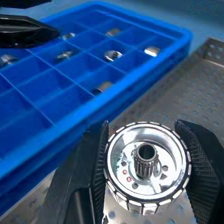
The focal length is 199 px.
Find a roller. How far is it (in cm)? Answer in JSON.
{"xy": [145, 168], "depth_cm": 7.8}
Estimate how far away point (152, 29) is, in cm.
36.3
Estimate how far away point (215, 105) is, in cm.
27.9
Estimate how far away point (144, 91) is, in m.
0.285
